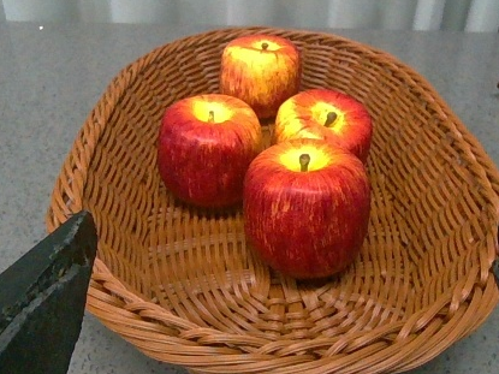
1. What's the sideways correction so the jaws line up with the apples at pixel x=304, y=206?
Right: 19 mm.
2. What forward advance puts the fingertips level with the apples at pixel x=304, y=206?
Roughly 100 mm.
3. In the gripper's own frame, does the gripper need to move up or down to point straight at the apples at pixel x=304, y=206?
Down.
